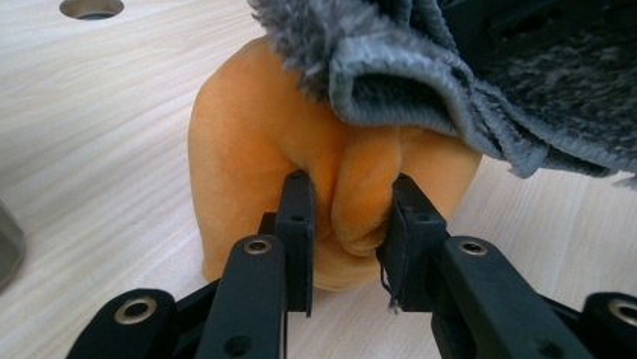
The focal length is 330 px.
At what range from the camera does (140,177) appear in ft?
0.609

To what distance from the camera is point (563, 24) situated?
0.274ft

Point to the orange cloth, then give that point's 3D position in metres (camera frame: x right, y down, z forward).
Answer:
(270, 143), at (-0.014, -0.011, 0.097)

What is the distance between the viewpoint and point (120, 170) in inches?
7.33

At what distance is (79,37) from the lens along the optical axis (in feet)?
0.851

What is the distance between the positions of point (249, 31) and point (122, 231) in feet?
0.719

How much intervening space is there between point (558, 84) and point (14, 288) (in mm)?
221

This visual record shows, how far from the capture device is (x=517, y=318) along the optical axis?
0.052m

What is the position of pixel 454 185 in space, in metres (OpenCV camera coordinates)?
(0.046, 0.002, 0.110)

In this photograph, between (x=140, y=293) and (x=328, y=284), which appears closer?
(x=140, y=293)

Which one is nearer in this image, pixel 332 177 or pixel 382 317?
pixel 332 177

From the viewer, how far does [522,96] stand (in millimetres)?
105

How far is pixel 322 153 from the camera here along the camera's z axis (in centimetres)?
9.0

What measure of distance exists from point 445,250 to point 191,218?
0.462ft

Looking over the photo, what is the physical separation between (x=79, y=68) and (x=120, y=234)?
0.149m

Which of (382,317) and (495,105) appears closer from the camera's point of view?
(495,105)

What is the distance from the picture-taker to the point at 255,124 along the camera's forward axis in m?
0.096

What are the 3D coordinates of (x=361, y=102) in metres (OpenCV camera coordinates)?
(0.011, -0.020, 0.086)
